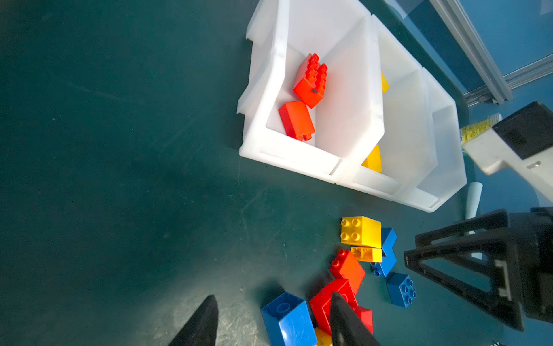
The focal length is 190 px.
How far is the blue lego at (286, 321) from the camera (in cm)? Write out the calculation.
Physical size ≈ 4.1 cm
Edge pixels: (266, 328), (309, 315)
Size in pixels = √((309 - 266)² + (328 - 315)²) = 45 px
Depth = focal length · physical size / size in pixels = 190 · 4.1 / 45 = 17.3 cm
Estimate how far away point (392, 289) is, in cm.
28.0
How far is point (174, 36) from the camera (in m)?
0.18
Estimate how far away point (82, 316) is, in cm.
12.2
